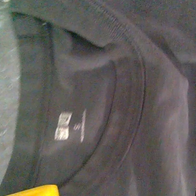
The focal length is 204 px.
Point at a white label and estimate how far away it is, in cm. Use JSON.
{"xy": [64, 125], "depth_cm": 16.8}
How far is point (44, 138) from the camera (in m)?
0.169
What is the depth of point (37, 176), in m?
0.174
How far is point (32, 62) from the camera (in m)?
0.158
